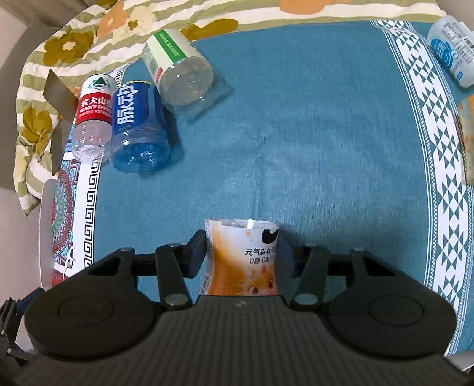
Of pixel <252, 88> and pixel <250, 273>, pixel <252, 88> is lower.
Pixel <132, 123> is 5.8 cm above the tabletop.
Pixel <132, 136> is 5.7 cm above the tabletop.
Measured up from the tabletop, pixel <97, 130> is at 4.0 cm.
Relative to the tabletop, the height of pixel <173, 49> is 6.0 cm.
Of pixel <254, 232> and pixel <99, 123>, pixel <99, 123> is lower.
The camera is 19.2 cm above the tabletop.
